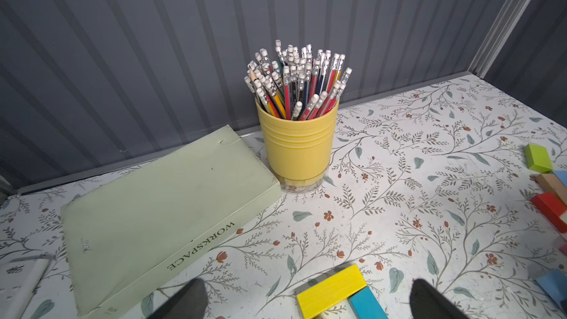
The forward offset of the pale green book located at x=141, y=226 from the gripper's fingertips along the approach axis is 16.9 centimeters.
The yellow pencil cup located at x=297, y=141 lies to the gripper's left.
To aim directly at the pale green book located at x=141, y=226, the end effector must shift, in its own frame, down.
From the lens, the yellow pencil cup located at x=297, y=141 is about 28.3 centimeters away.
